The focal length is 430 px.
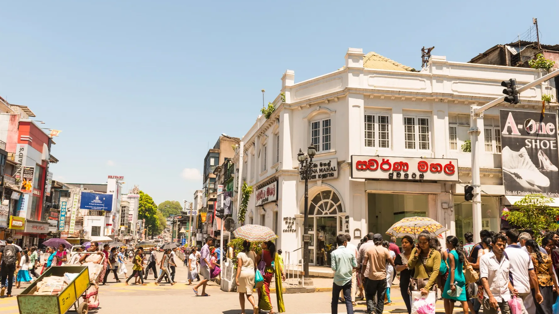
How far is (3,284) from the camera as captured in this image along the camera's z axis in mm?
14130

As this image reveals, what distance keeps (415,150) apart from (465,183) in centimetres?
308

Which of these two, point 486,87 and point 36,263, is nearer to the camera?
point 486,87

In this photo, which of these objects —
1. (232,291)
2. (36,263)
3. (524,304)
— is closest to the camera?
(524,304)

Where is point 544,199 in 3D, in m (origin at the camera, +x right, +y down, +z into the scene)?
(12.88, 2.09, 20.57)

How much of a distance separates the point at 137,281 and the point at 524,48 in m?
26.2

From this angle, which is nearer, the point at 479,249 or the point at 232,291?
the point at 479,249

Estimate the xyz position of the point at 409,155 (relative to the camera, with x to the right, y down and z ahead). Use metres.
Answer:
(6.76, -0.08, 22.12)

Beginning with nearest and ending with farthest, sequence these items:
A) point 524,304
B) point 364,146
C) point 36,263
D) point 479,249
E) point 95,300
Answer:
point 524,304
point 479,249
point 95,300
point 364,146
point 36,263

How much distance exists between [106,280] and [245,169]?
17.9m

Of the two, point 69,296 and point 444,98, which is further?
point 444,98

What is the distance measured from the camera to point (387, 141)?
73.2ft

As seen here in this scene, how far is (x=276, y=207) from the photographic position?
24948mm

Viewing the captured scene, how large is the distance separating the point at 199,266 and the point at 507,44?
24.9 meters

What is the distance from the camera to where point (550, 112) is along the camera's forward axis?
76.5 feet

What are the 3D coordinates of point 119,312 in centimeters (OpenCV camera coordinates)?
(-390, 381, 1035)

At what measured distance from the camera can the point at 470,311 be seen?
937cm

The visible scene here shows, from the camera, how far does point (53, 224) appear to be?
5328cm

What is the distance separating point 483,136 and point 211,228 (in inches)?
1588

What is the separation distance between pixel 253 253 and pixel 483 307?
5280 millimetres

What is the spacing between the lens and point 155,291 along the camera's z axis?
1594 cm

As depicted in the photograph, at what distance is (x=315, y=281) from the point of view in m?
18.2

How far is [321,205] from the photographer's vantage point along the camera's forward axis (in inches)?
890
